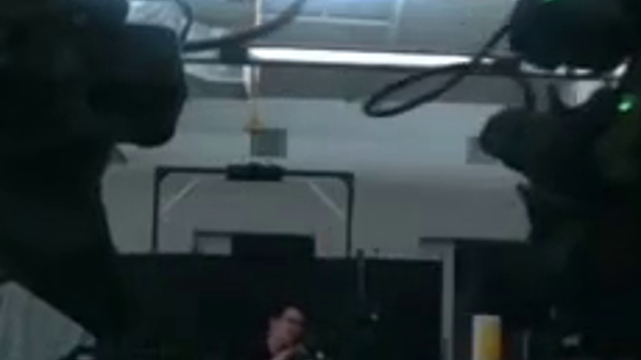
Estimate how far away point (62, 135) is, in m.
0.34
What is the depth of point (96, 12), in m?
0.30
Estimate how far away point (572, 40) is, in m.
0.55
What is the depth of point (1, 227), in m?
0.34
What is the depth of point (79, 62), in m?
0.36
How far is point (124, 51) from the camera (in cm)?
32.3
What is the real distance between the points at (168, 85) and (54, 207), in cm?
7.6
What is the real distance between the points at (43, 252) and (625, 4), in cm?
38.4
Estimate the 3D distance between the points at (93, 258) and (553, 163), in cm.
24.3
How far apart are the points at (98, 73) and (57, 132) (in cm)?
4.7
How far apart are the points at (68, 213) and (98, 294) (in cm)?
3.4
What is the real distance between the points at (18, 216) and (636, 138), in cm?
34.5
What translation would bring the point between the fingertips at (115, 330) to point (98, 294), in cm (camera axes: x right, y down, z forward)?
-0.5, -1.4, -0.5
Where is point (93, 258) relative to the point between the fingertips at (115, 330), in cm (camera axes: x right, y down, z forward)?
-0.8, -2.8, -0.3
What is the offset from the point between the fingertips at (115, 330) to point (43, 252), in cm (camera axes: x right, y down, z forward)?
-2.4, -2.9, -1.2
